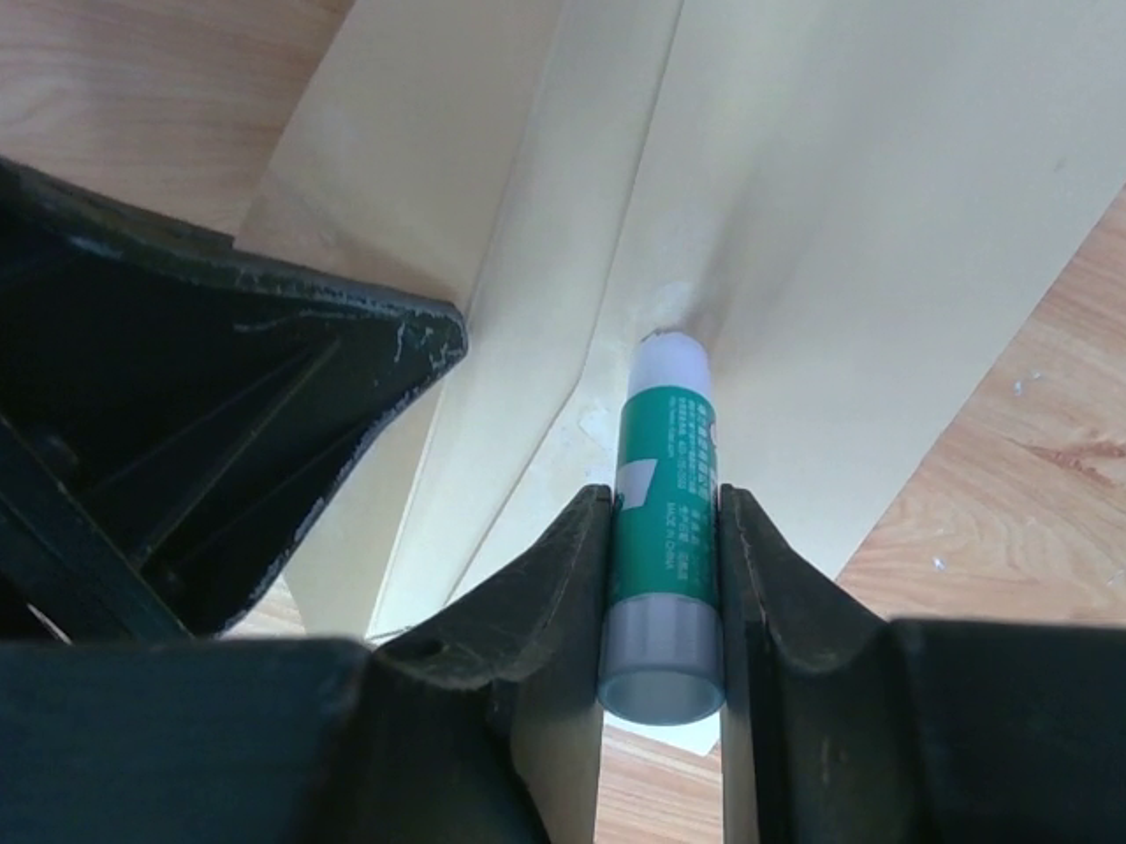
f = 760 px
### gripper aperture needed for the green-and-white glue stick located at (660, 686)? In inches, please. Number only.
0.7

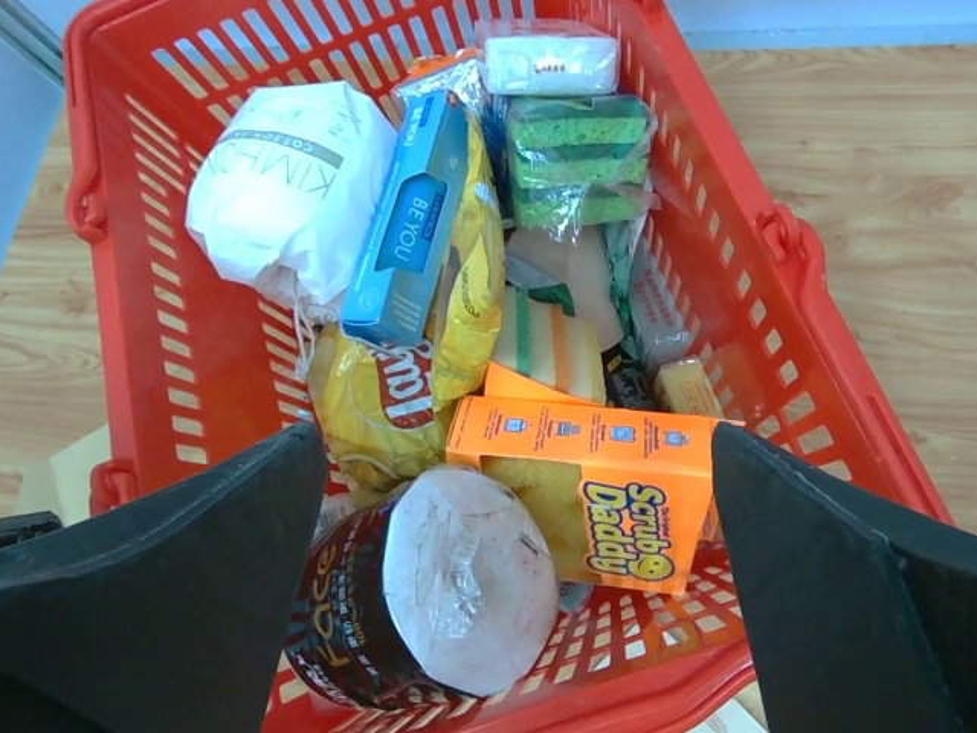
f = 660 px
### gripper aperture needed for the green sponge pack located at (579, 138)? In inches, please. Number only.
3.0

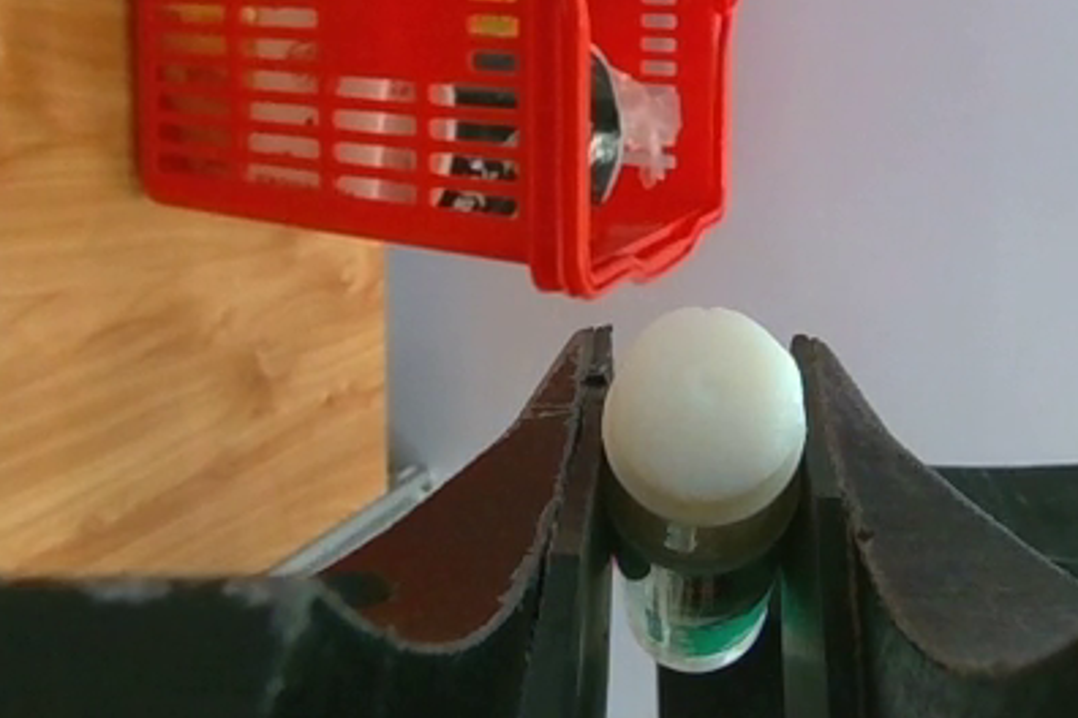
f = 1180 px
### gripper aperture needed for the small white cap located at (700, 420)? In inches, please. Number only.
0.7

